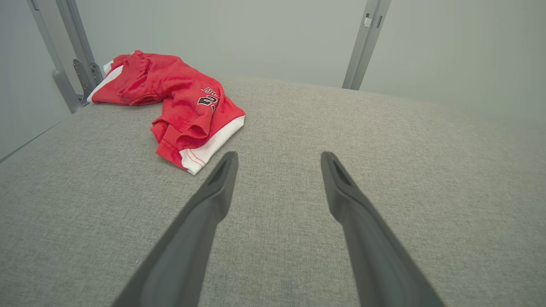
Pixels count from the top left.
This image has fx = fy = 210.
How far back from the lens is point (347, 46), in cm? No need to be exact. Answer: 69 cm
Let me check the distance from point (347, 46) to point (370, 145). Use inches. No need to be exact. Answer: 21 in
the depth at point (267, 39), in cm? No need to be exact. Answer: 70 cm
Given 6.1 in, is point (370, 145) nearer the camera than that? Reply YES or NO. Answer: NO
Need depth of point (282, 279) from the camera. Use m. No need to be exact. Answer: 0.16 m
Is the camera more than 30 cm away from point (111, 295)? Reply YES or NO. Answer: NO
